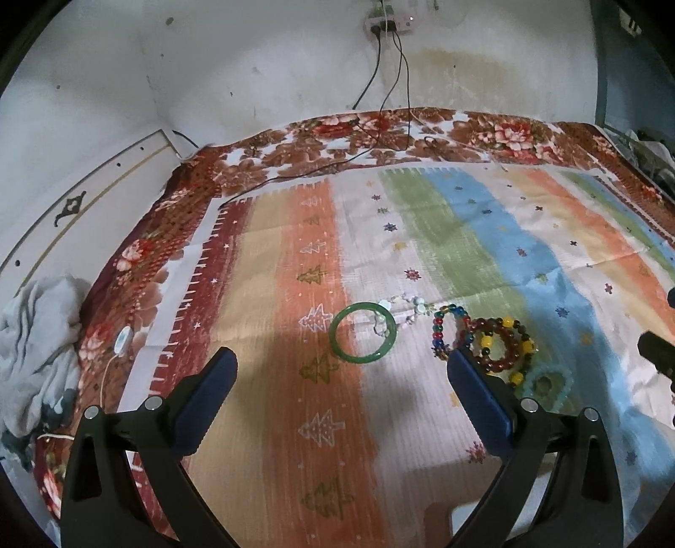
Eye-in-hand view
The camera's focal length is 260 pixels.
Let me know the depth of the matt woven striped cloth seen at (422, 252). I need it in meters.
0.370 meters.
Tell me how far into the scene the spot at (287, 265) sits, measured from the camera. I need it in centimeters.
38.5 centimeters.
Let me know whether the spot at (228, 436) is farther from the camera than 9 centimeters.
Yes.
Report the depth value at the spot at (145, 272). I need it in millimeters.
421 millimeters.
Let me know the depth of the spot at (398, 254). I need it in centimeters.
37.0 centimeters.
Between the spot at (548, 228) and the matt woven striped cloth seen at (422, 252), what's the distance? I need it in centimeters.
27.9 centimeters.
